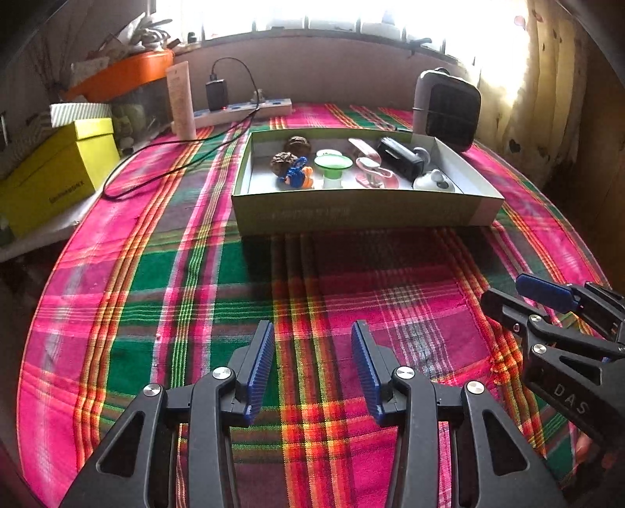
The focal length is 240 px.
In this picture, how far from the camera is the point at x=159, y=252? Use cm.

Around 16.7 cm.

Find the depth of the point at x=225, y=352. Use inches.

Around 4.7 in.

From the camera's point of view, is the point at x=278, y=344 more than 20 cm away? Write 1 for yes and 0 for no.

0

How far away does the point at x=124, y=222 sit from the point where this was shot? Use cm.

Around 19.5 cm.

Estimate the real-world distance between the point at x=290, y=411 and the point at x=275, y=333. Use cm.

Around 4.4 cm.

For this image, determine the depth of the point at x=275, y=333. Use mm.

Around 128 mm.

